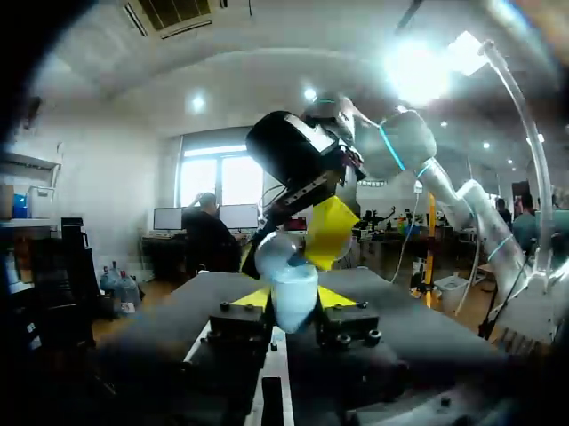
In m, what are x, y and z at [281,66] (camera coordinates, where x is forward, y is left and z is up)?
(1.564, 0.128, 1.667)

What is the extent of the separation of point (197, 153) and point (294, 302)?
343.9 centimetres

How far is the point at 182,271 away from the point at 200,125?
243.6 centimetres

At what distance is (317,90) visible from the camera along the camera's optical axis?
6.644 ft

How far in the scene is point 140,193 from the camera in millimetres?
2115

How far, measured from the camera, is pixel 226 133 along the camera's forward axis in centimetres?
281.0

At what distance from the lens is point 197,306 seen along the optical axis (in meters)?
0.385

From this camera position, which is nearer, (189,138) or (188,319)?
(188,319)

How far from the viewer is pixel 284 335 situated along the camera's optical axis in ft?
0.942

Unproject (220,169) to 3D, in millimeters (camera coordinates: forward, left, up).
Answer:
(2885, 1199, 800)

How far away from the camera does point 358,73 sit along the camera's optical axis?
63.95 inches

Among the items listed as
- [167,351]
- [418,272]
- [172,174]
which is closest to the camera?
[167,351]

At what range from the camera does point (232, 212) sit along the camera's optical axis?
2.392 m

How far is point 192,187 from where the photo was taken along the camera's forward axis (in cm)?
286.8

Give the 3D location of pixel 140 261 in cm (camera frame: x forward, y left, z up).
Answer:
(202.5, 226.2, -65.7)

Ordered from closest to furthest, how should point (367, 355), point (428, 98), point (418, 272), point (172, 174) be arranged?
point (367, 355) → point (418, 272) → point (428, 98) → point (172, 174)

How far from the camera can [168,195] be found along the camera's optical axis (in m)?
2.718

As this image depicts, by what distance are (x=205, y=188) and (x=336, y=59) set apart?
2.696 m

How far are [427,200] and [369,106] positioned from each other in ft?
6.176

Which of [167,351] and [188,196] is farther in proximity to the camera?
[188,196]

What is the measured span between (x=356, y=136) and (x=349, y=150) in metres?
0.186

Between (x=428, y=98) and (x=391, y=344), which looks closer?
(x=391, y=344)

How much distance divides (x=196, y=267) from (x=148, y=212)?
163.4 cm
